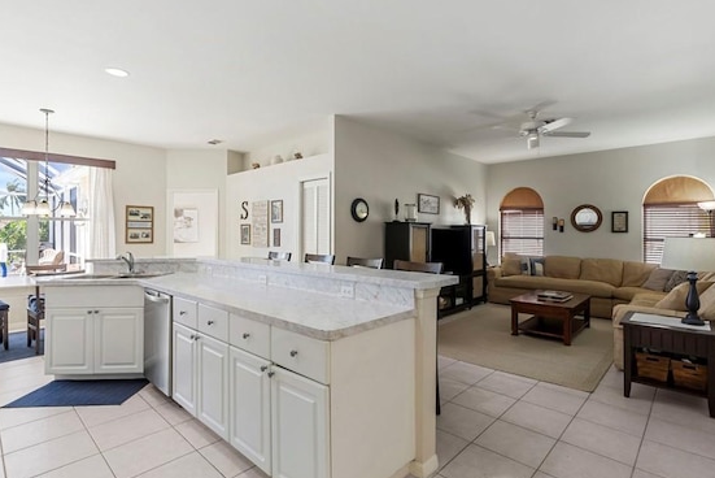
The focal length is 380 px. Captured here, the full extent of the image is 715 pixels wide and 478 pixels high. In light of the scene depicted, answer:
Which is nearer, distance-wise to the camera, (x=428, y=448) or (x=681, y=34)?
(x=428, y=448)

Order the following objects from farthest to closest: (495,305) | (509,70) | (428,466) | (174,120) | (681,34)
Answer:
(495,305) → (174,120) → (509,70) → (681,34) → (428,466)

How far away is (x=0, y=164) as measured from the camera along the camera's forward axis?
5.33m

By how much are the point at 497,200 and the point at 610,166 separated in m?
2.10

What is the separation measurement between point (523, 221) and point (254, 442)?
23.0ft

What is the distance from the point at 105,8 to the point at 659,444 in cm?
456

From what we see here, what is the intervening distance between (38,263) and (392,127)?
5451 millimetres

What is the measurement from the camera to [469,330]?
16.6 feet

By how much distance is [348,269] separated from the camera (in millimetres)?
2722

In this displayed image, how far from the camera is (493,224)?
7.94 meters

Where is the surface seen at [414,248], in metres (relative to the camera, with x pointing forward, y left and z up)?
(5.33, -0.82, -0.13)

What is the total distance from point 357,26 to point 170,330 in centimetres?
263

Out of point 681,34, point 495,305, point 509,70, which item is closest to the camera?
point 681,34

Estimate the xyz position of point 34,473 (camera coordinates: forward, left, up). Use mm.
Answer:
(2246, 1817, -1316)

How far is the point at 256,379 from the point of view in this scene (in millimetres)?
2067

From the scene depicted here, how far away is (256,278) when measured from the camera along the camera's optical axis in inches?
128

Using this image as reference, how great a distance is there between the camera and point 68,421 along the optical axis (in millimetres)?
2813

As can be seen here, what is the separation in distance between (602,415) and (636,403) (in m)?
0.43

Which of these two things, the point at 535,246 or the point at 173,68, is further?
the point at 535,246

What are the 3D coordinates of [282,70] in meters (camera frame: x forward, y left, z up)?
(3.38, 0.68, 1.53)

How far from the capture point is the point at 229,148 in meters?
6.65

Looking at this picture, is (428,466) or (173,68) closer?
(428,466)

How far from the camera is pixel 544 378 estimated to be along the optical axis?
344 cm
